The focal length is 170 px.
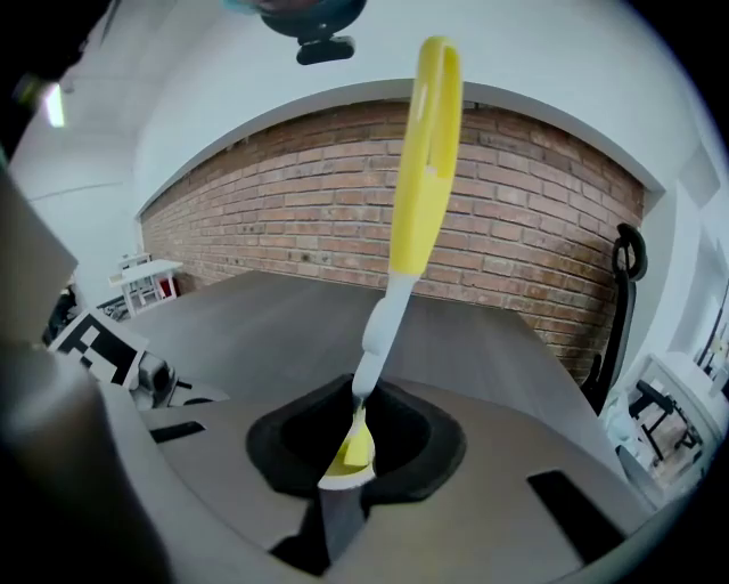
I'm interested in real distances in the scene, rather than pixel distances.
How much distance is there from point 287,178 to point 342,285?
0.518 meters

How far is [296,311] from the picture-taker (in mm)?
460

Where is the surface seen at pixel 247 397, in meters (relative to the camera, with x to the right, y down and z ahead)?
(-0.178, 0.167, 0.209)

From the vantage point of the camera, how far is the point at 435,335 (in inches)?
15.19

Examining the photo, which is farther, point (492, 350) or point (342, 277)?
point (342, 277)

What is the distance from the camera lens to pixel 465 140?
402mm

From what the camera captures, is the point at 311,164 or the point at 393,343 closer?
the point at 393,343

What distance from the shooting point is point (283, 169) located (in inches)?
24.26

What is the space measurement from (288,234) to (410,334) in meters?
0.648

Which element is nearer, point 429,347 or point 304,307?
point 429,347

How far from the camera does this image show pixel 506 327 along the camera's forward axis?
0.412m

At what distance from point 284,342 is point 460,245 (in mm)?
585

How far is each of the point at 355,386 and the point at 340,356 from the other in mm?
242

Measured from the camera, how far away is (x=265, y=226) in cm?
73.3

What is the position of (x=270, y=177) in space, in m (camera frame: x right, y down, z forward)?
(-0.422, -0.505, 0.644)

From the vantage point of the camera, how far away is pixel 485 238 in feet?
1.597

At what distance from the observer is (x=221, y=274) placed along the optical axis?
0.966 metres
